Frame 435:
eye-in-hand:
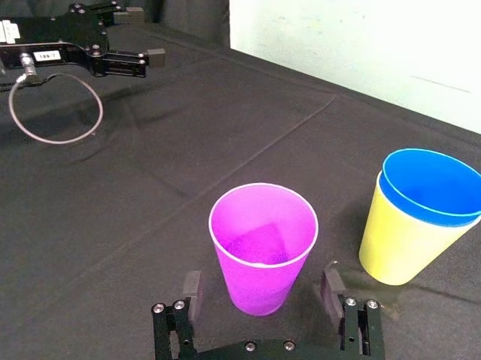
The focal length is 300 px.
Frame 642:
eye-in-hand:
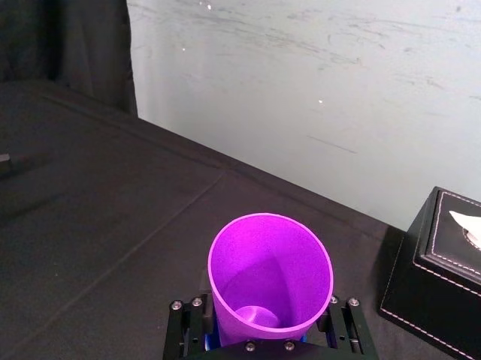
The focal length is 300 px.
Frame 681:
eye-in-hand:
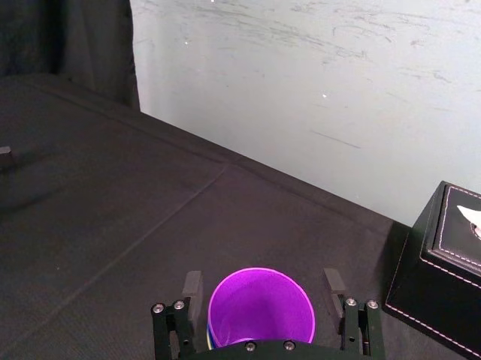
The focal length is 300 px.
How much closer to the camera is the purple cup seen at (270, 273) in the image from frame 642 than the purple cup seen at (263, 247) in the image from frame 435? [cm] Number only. 4.9
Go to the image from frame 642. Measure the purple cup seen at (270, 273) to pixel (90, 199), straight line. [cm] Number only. 31.3
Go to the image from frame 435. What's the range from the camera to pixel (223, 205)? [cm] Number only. 18.8
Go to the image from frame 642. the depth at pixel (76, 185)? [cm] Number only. 41.9
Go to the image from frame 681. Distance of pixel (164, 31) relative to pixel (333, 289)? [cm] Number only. 85.5
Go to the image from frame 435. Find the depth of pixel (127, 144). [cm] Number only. 36.8
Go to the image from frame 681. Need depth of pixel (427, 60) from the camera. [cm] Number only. 51.2
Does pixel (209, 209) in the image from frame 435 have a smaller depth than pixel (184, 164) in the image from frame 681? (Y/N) Y
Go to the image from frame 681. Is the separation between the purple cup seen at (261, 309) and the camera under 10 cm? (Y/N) N
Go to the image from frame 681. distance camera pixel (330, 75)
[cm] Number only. 61.8
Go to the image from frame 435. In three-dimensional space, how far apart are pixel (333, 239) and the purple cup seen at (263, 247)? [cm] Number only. 7.3
